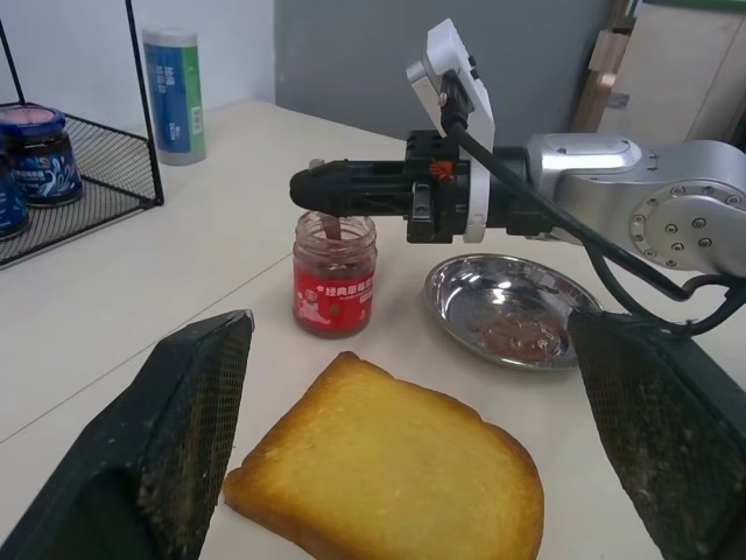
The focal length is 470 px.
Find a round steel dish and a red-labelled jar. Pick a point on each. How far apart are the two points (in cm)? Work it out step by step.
Round steel dish: pixel (506, 306), depth ~ 37.9 cm
Red-labelled jar: pixel (332, 268), depth ~ 29.7 cm
Offset across the image ~ 13.8 cm
Depth offset = 37.9 - 29.7 = 8.2 cm
Total distance = sqrt(offset across the image**2 + depth offset**2) = sqrt(13.8**2 + 8.2**2) = 16.1 cm
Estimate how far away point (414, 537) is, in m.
0.201
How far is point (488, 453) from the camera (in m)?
0.239
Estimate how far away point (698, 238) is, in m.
0.223
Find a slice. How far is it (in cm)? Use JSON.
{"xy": [379, 469], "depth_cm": 22.8}
